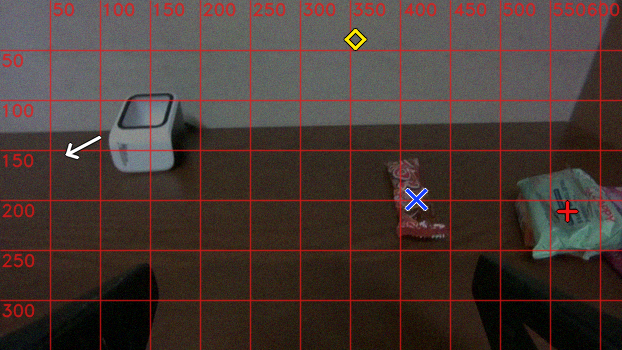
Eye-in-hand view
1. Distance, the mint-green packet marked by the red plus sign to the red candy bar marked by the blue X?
Around 5.6 inches
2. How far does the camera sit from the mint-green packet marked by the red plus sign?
Around 12.1 inches
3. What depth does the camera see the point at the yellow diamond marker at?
Around 20.9 inches
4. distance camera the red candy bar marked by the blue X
Around 14.4 inches
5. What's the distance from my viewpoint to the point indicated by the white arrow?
Around 20.6 inches
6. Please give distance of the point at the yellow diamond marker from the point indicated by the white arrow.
Around 20.5 inches
